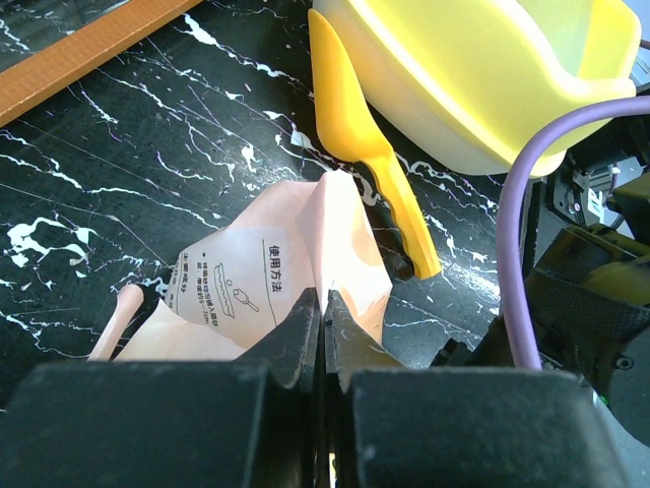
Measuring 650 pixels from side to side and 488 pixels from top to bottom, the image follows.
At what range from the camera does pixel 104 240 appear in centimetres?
24.4

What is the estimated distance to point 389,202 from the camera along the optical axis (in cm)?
32.6

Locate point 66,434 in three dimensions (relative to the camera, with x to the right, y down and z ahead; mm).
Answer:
(-20, 14, 30)

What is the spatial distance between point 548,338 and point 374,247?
103mm

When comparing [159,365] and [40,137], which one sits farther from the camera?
[40,137]

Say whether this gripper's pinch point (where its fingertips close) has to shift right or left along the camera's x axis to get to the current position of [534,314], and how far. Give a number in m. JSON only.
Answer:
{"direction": "right", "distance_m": 0.107}

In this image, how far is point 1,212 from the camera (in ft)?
0.728

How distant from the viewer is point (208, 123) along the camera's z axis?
0.290 meters

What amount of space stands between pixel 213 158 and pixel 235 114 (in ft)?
0.135

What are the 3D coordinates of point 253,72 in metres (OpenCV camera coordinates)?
(-0.059, -0.140, 0.316)

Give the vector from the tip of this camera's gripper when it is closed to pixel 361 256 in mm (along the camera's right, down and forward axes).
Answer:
(16, -16, 17)

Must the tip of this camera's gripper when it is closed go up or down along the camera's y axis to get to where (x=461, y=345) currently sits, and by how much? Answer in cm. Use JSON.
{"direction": "down", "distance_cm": 5.0}

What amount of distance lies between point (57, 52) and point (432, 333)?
0.341 meters

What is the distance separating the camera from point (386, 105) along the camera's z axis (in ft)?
1.110

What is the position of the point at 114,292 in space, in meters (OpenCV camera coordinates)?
(-0.130, 0.027, 0.241)

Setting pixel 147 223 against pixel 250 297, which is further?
pixel 147 223

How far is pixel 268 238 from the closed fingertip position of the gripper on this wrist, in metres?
0.041

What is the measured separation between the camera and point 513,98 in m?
0.284

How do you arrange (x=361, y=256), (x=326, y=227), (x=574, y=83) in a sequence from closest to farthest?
1. (x=326, y=227)
2. (x=361, y=256)
3. (x=574, y=83)

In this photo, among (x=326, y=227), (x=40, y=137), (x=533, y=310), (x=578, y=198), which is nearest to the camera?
(x=326, y=227)

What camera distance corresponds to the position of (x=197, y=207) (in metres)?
0.275

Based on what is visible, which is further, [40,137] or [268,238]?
[40,137]

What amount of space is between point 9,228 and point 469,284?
1.198ft

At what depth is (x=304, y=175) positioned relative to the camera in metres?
0.322

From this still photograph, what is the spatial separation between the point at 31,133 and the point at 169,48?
111 mm

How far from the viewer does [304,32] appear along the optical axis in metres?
0.348

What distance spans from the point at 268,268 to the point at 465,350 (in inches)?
6.65
